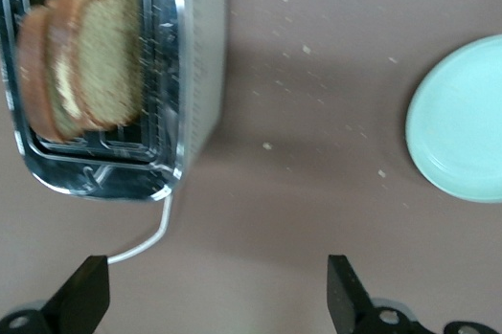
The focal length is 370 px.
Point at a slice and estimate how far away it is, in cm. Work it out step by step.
Pixel: (49, 119)
Edge pixels: (25, 15), (58, 141)
Size in pixels = sqrt((58 - 25)**2 + (141 - 15)**2) = 130 px
Physical size ~ 9.2 cm
Depth = focal length * physical size / size in pixels = 370 * 9.2 / 130 = 26.2 cm
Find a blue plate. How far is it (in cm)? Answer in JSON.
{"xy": [476, 114], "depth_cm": 42.8}
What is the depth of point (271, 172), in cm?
49.4
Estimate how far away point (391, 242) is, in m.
0.507
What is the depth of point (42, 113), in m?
0.265
